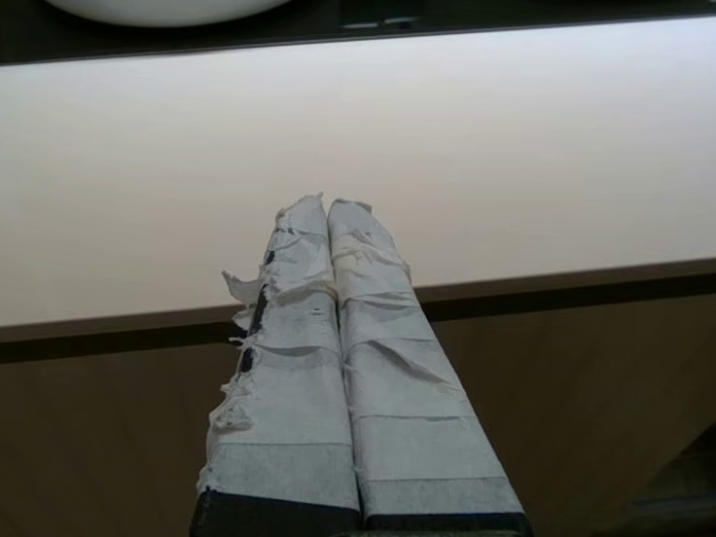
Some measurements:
Q1. How far off is pixel 576,196 from pixel 654,163?
(A) 2.7 inches
(B) 1.9 inches
A1. (A) 2.7 inches

Q2. Please report the distance between the lens and pixel 359,5.
(A) 22.1 inches
(B) 14.2 inches
(C) 9.1 inches
A2. (A) 22.1 inches

Q3. What's the camera depth reading for pixel 115,289?
(A) 13.1 inches
(B) 7.1 inches
A3. (A) 13.1 inches

Q4. Tell me the distance from the camera to pixel 631,26.
(A) 22.1 inches
(B) 33.8 inches
A4. (A) 22.1 inches

Q5. Length of the straight line joining pixel 359,5 and pixel 678,375?
(A) 2.4 inches
(B) 15.6 inches
(C) 8.4 inches
(D) 4.5 inches
A5. (B) 15.6 inches

Q6. Give me the range from the camera to pixel 678,375.
(A) 69.0 inches
(B) 36.8 inches
(C) 19.7 inches
A6. (C) 19.7 inches

Q7. Is it more than 30 inches from the camera to pixel 576,196?
(A) No
(B) Yes
A7. (A) No

Q8. Can you measure pixel 115,289 to pixel 114,89?
(A) 4.4 inches
(B) 14.2 inches
(C) 7.9 inches
A8. (C) 7.9 inches

